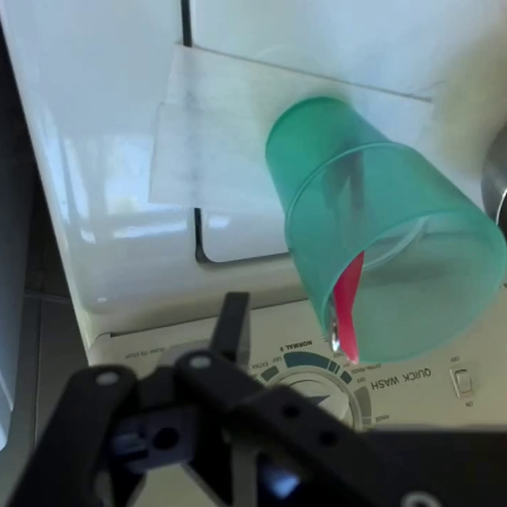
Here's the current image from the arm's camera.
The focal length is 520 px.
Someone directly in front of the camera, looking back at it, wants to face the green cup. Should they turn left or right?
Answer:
Left
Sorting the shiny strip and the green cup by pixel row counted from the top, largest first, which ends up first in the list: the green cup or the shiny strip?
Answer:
The shiny strip
